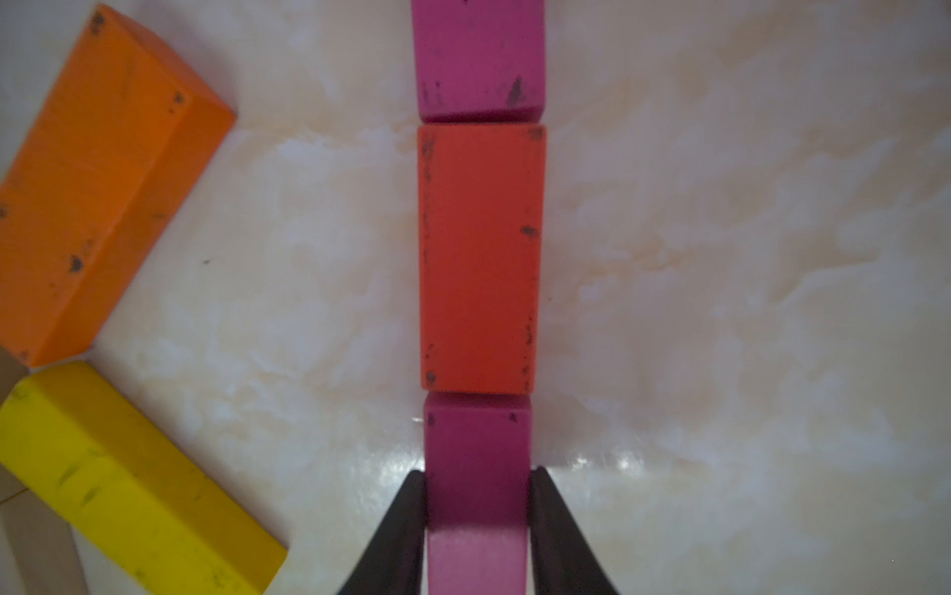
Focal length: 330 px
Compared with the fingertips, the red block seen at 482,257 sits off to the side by 0.2 cm to the right.
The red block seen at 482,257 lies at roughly 7.8 cm from the camera.
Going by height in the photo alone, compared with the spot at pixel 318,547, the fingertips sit higher.
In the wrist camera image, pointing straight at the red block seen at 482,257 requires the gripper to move up.
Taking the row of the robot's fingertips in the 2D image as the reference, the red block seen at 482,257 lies above it.
